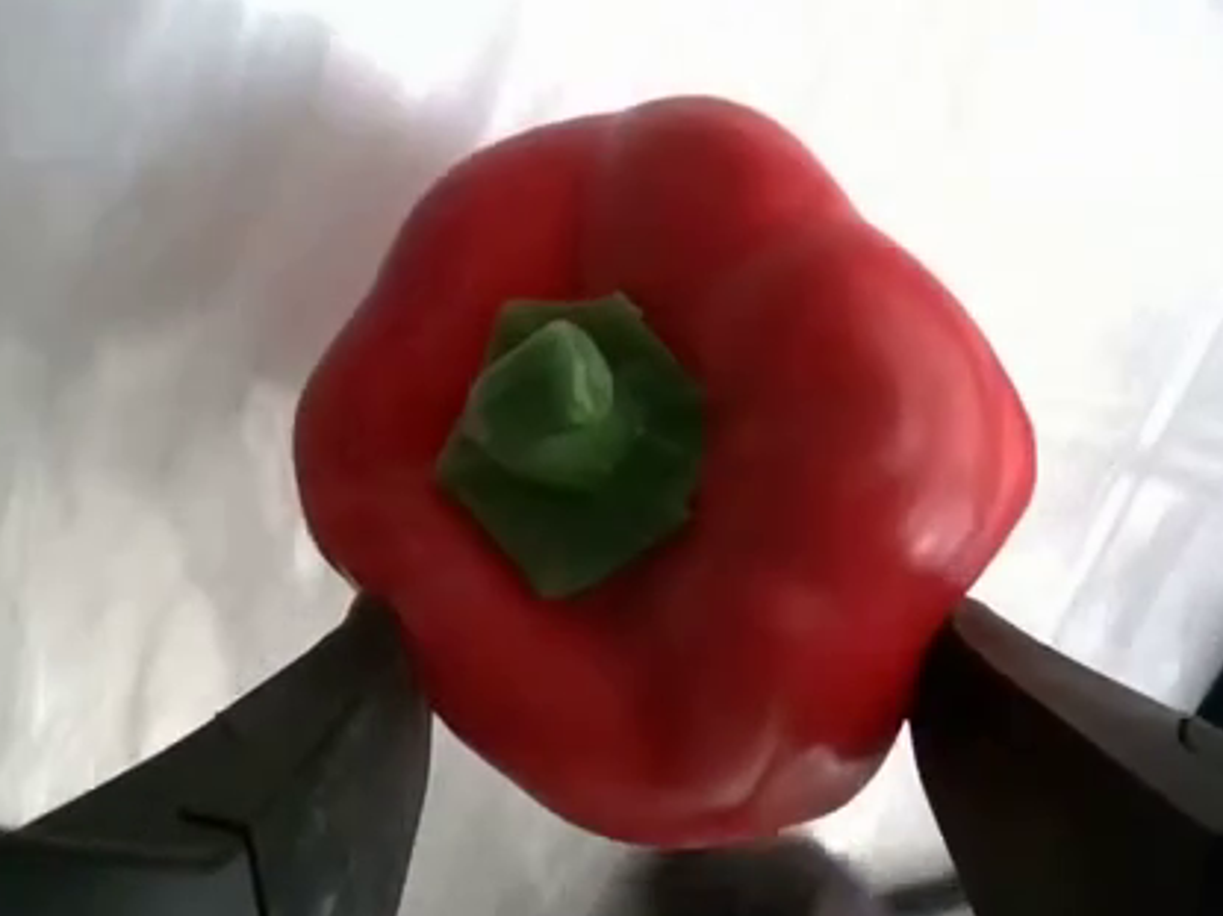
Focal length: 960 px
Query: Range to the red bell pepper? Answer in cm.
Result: 8.9cm
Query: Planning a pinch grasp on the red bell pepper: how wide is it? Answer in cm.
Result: 7.1cm
